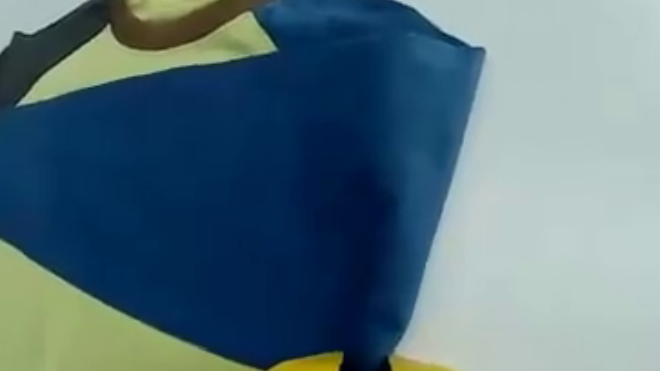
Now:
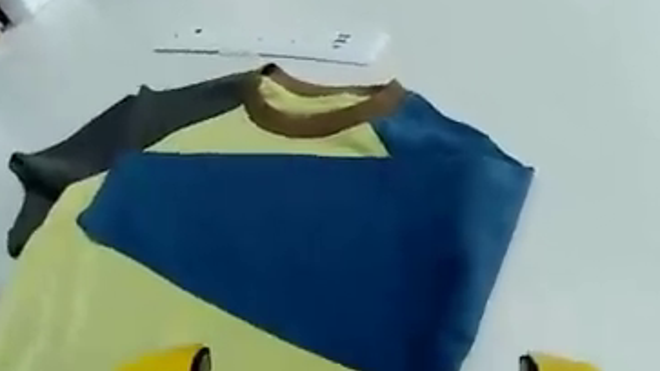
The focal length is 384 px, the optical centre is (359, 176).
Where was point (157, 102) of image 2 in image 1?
[28, 48]
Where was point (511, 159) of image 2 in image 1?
[451, 37]
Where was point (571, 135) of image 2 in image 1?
[534, 5]
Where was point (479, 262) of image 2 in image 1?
[411, 196]
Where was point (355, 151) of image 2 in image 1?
[235, 52]
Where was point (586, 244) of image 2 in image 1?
[570, 154]
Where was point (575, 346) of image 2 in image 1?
[565, 308]
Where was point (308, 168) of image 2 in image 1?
[175, 86]
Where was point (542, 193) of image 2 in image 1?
[501, 82]
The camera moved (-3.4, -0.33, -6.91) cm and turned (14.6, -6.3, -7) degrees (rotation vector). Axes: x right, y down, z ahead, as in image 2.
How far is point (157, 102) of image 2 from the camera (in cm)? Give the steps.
In image 1: (28, 48)
Lens distortion: too large to triangulate
Depth ≈ 33.9 cm
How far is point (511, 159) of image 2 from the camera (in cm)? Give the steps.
In image 1: (451, 37)
Lens distortion: too large to triangulate
Depth ≈ 24.2 cm
